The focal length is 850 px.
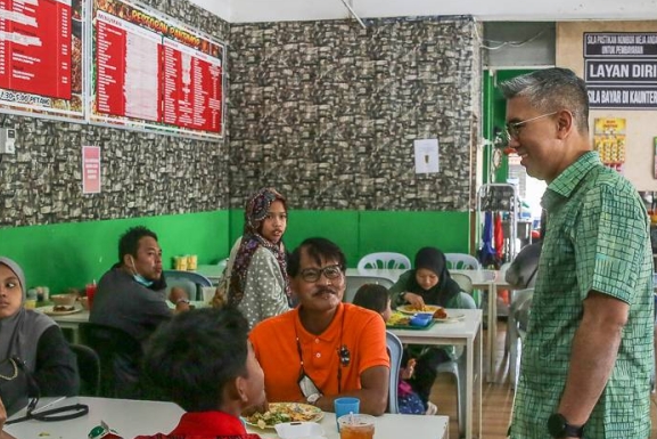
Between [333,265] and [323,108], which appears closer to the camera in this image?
[333,265]

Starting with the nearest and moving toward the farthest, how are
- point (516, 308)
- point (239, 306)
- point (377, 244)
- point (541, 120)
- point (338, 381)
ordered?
point (541, 120)
point (338, 381)
point (239, 306)
point (516, 308)
point (377, 244)

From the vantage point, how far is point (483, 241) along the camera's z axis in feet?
28.0

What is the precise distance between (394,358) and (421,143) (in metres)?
4.42

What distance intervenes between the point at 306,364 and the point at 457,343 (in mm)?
1489

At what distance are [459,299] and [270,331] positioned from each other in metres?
2.27

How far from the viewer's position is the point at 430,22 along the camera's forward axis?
24.2 feet

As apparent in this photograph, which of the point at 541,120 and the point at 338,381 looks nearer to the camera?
the point at 541,120

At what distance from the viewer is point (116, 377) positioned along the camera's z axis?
3924 millimetres

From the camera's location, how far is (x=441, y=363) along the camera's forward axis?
4.44 metres

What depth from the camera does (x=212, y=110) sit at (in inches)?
288

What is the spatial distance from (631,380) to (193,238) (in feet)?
17.5

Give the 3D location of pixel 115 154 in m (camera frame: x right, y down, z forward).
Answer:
(-1.39, -0.42, 5.59)

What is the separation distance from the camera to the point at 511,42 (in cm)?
939

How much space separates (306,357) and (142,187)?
3471mm

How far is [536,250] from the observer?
5558 millimetres

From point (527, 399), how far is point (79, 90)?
393 cm

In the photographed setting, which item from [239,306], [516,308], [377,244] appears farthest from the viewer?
[377,244]

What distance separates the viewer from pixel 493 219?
8540 millimetres

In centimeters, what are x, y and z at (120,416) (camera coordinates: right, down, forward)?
(-63, 60, 257)

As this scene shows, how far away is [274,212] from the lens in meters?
4.39

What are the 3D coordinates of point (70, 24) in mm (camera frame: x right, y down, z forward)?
(-1510, -1136, 5046)
